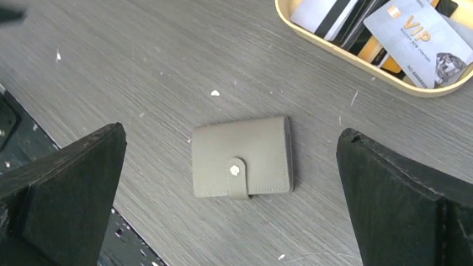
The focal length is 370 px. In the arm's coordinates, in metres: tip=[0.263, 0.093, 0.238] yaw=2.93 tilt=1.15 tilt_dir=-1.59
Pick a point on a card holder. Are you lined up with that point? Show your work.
Card holder: at (241, 150)
Spot straight below the gripper: (327, 160)
Error right in the picture ≈ -0.079 m
Error up in the picture ≈ 0.012 m
Picture right, in the arm's axes = (cos(yaw), sin(yaw)) = (cos(2.93), sin(2.93)) = (-0.978, 0.210)
Picture up, in the arm's axes = (-sin(yaw), cos(yaw)) = (-0.210, -0.978)
Move = error right × picture right + error up × picture up = -0.079 × (-0.978, 0.210) + 0.012 × (-0.210, -0.978) = (0.075, -0.028) m
Goal = tip + move = (0.263, 0.093) + (0.075, -0.028) = (0.338, 0.065) m
Distance to move = √(0.075² + (-0.028)²) = 0.080 m
Lined up (within 0.02 m)? 0.080 ≥ 0.02, so no
